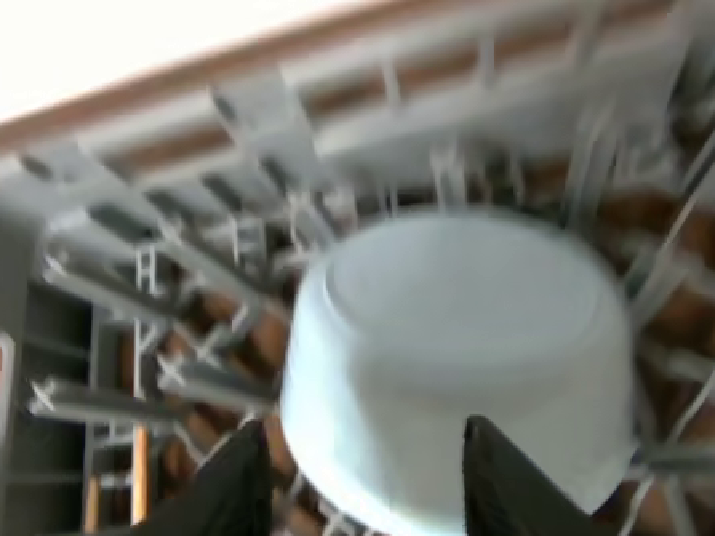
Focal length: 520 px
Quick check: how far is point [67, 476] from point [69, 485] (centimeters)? Best guess: 0.6 cm.
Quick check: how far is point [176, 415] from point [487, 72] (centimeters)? Best guess: 21.2 cm.
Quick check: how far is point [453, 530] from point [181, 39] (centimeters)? Best guess: 34.6 cm.
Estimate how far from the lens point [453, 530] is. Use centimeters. 12.7 cm from the camera.
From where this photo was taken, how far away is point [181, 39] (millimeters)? Point [181, 39] sits about 351 mm away.
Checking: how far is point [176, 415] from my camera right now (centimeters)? Its depth is about 25.3 cm.
